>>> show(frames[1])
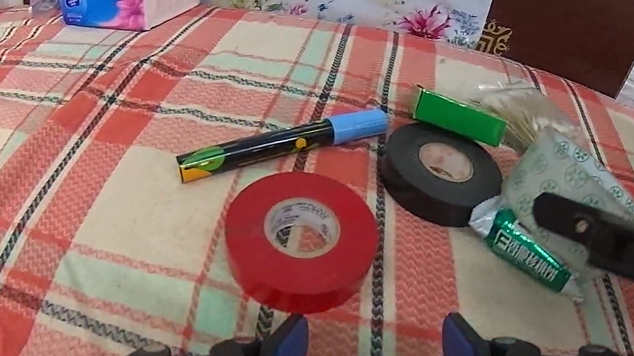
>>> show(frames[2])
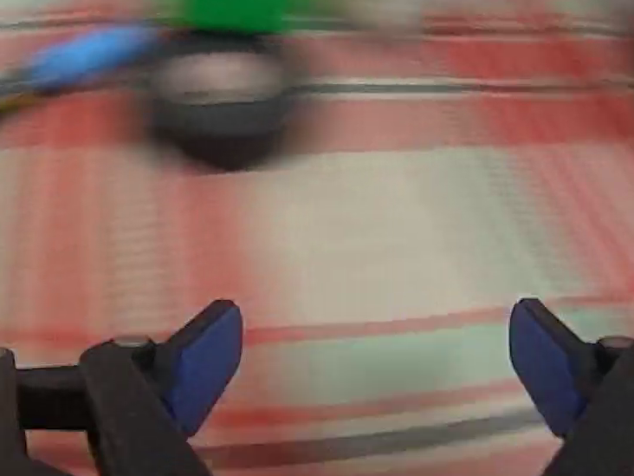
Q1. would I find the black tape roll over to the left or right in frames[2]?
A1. Left

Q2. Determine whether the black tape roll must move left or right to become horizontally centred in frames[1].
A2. Left

